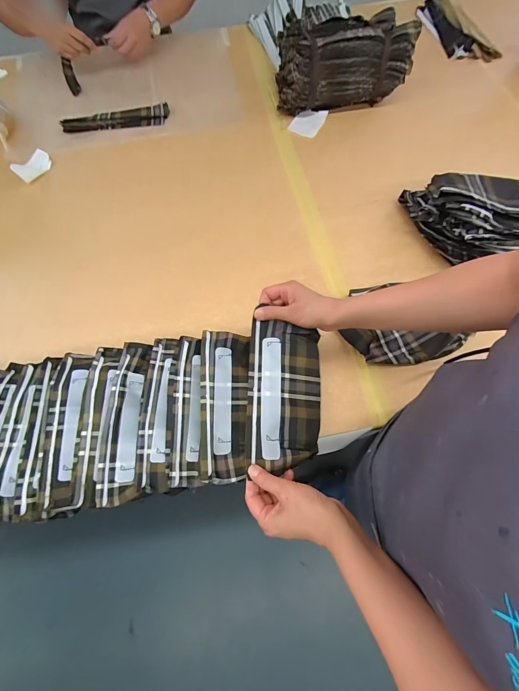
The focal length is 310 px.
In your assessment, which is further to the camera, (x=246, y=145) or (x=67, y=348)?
(x=246, y=145)

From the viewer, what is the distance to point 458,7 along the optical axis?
97.8 centimetres

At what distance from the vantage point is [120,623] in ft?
4.09

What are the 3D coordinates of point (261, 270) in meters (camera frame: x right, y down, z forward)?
(0.004, -0.150, 0.626)

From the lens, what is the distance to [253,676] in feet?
4.03

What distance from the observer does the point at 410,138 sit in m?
0.80

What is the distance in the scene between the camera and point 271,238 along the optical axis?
0.66m

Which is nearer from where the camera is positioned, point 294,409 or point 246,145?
point 294,409

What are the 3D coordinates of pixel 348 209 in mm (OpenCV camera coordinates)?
(197, -301, 689)

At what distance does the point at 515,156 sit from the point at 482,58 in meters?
0.39

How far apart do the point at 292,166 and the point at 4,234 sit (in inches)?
25.89

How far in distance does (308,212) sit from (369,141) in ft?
0.92

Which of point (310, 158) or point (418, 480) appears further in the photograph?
point (310, 158)

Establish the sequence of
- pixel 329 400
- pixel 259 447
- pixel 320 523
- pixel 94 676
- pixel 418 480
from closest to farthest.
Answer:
pixel 418 480 < pixel 320 523 < pixel 259 447 < pixel 329 400 < pixel 94 676

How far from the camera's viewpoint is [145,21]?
83.1 cm

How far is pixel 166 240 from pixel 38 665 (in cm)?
153.3

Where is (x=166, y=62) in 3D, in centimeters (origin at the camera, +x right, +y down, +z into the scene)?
(-25.6, -77.7, 85.6)

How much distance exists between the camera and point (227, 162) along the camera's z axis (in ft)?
2.37

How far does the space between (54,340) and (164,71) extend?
0.79 m

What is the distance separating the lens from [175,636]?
127.3 cm

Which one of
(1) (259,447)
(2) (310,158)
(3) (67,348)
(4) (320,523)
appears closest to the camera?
(4) (320,523)

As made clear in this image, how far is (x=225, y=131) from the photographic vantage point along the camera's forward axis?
2.503 feet

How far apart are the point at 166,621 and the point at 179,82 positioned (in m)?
1.91
